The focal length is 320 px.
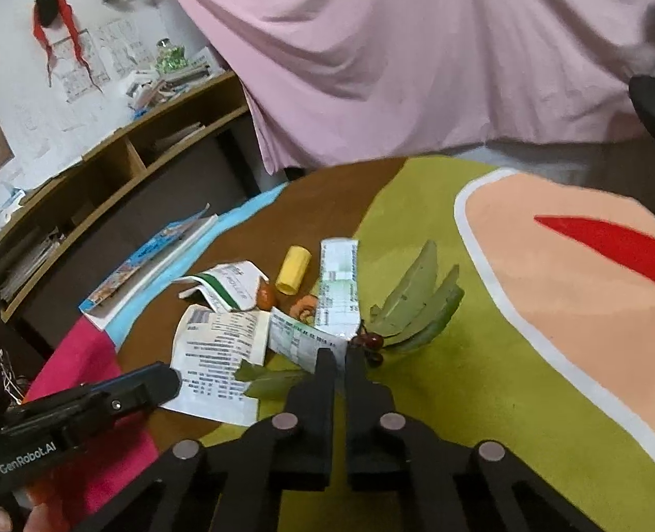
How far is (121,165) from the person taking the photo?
2.318 ft

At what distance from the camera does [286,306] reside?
0.609 ft

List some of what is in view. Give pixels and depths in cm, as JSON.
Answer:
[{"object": "long green-printed paper slip", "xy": [302, 344], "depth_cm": 14.0}, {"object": "yellow cylinder", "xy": [293, 268], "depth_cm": 19.6}, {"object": "folded paper", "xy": [228, 286], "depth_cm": 18.0}]

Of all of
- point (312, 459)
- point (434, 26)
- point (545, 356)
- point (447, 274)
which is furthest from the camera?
point (434, 26)

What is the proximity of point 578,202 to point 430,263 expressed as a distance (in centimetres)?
11.4

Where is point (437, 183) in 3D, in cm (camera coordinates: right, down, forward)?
(7.5, -5.8, 20.5)

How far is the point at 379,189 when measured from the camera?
0.766ft

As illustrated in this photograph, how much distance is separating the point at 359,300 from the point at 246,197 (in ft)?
4.51

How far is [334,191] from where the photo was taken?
0.27 meters

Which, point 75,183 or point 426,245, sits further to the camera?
point 75,183

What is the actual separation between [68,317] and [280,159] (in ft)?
3.12

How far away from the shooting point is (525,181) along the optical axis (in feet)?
0.61

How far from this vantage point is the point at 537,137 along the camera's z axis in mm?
685

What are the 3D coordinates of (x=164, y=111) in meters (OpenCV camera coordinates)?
(-0.448, -0.426, 0.711)

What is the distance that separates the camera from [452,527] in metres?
0.04

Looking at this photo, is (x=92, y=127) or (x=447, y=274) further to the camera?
(x=92, y=127)

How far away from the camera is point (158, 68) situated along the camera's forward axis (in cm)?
87.5

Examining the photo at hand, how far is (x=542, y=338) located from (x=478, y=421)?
0.04m
